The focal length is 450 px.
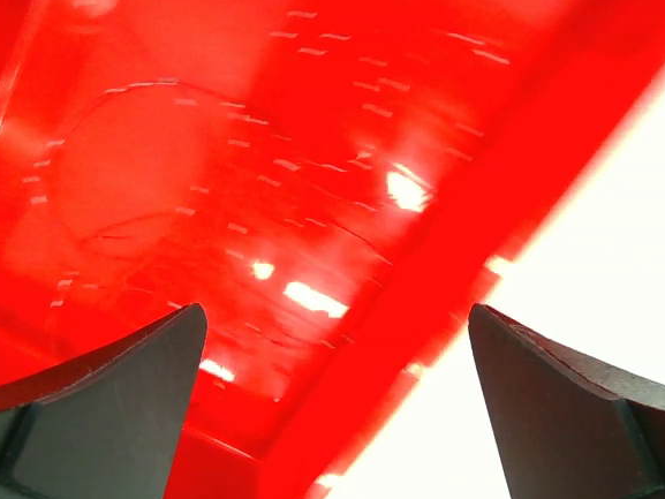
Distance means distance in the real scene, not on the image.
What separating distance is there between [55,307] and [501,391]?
0.29 m

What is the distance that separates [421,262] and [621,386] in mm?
193

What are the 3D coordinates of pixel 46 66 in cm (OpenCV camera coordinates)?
(-15.9, -10.1, 25.0)

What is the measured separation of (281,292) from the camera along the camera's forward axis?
0.29 metres

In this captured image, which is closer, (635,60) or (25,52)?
(635,60)

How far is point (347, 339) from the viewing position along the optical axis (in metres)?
0.30

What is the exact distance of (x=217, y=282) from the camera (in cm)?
28.9

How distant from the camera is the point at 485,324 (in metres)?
0.13

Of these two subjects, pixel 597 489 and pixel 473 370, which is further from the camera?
pixel 473 370

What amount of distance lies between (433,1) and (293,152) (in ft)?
0.37

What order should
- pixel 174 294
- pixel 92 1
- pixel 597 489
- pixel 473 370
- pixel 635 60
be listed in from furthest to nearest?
pixel 473 370, pixel 174 294, pixel 92 1, pixel 635 60, pixel 597 489

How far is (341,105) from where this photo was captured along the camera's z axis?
0.848ft

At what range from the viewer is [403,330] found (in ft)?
0.82

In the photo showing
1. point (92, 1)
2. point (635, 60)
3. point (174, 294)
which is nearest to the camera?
point (635, 60)

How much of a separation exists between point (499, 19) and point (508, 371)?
211mm

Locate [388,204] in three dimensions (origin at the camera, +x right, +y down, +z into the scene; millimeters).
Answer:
(33, -27, 275)

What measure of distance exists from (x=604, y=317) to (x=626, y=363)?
0.142 feet

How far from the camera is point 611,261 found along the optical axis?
0.29 meters

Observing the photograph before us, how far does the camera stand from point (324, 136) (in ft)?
0.86

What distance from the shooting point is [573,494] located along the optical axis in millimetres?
81

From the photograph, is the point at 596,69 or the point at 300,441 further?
the point at 300,441

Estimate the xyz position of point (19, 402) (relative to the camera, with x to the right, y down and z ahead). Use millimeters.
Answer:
(-51, 25, 71)

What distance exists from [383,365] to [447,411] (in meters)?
0.11
